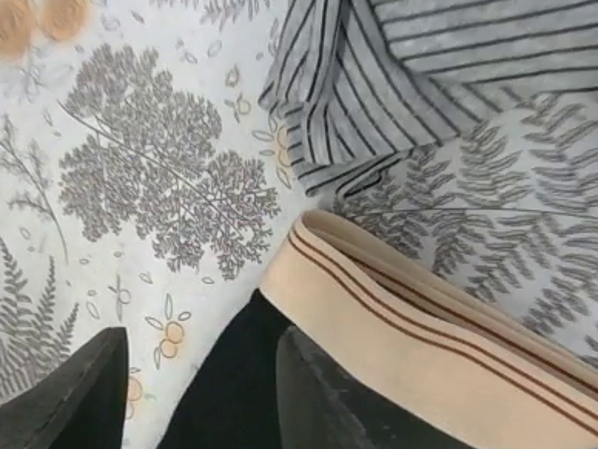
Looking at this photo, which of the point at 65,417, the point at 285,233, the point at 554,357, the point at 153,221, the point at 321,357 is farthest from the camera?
the point at 153,221

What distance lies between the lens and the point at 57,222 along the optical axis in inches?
12.37

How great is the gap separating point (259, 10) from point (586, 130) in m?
0.128

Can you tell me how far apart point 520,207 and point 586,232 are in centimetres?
2.0

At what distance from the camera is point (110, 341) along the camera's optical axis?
13.1 centimetres

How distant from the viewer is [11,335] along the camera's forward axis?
1.070ft

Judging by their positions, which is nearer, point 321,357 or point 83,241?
point 321,357

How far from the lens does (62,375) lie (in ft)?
0.350

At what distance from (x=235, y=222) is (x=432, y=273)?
81 millimetres

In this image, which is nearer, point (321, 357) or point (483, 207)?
point (321, 357)

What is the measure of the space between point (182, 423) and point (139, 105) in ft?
0.457

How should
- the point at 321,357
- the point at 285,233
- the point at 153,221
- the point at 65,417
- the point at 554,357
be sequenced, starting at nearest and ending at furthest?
1. the point at 65,417
2. the point at 321,357
3. the point at 554,357
4. the point at 285,233
5. the point at 153,221

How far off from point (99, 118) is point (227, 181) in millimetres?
78

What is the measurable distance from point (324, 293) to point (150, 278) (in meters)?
0.094

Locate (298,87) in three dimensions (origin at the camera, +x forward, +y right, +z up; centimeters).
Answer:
(22.0, -0.1, 4.4)

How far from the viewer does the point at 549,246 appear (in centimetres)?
22.0

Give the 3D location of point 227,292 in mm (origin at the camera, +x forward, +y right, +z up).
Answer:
(271, -30, -28)

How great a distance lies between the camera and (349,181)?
23.8 cm

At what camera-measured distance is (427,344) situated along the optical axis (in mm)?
218

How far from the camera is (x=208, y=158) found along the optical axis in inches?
10.88

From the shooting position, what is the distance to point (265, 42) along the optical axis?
0.875 feet

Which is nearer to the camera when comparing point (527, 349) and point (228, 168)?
point (527, 349)

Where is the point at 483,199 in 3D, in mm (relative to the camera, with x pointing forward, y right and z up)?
(229, 59, 8)
